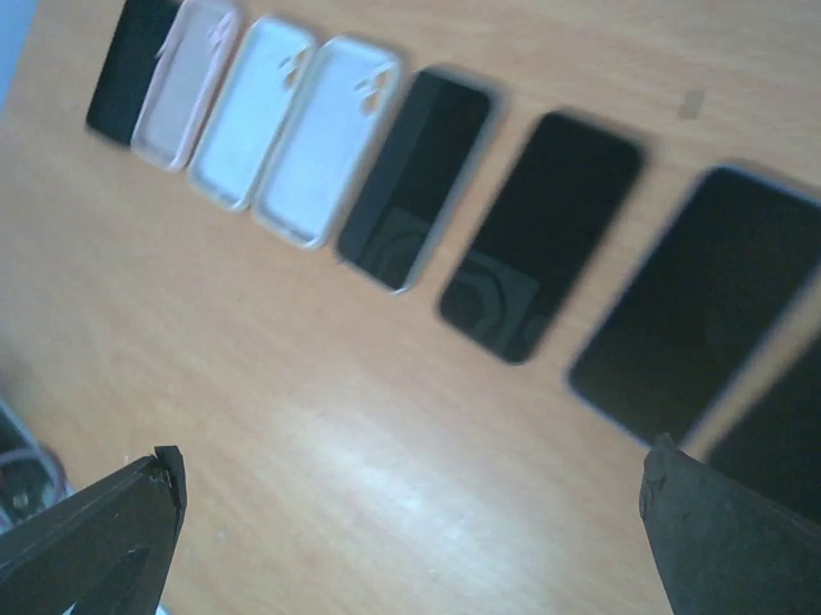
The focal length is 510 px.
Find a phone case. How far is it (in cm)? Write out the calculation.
Location: (347, 95)
Opposite edges: (279, 233), (371, 44)
Size in pixels = √((371 − 279)² + (233 − 44)²) = 210 px
Actual size ≈ 15.7 cm
Depth = focal length × actual size / size in pixels = 510 × 15.7 / 210 = 38.1 cm
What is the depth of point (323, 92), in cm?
38.7
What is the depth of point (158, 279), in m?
0.466
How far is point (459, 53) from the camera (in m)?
0.342
